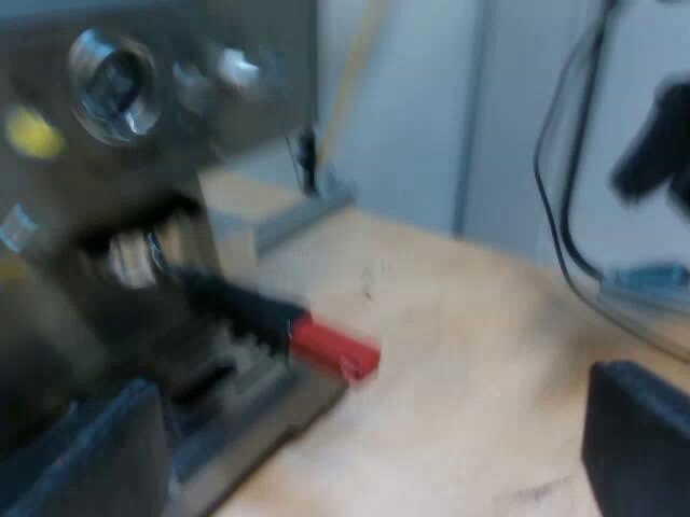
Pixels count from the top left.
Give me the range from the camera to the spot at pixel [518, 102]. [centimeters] 125.4
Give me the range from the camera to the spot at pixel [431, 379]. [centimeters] 53.6
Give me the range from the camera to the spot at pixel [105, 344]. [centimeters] 46.5
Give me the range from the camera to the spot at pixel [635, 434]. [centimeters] 10.2
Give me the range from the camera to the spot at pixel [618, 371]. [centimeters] 11.1
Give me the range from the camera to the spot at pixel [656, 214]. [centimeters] 127.8
